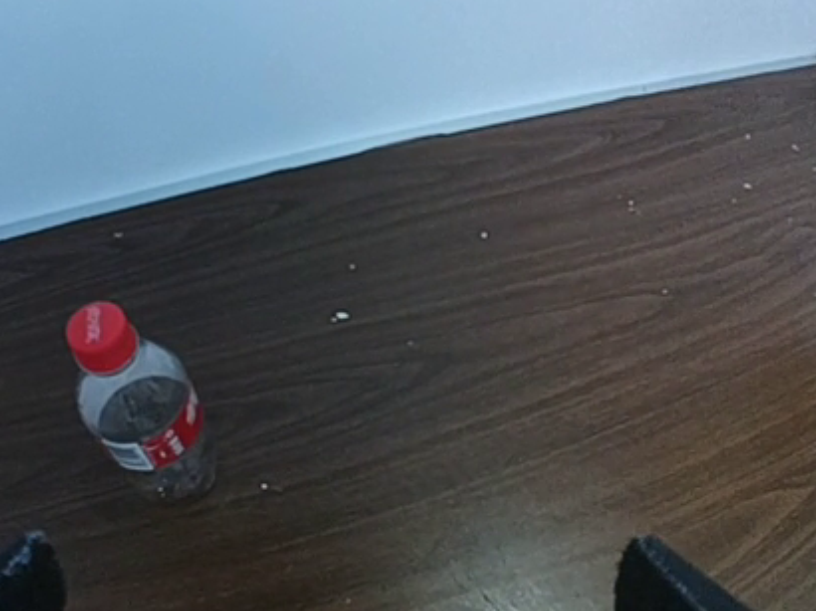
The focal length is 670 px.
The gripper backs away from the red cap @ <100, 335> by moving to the right.
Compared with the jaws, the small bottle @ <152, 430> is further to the left in the image.
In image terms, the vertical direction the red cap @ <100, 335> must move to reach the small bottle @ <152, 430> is down.
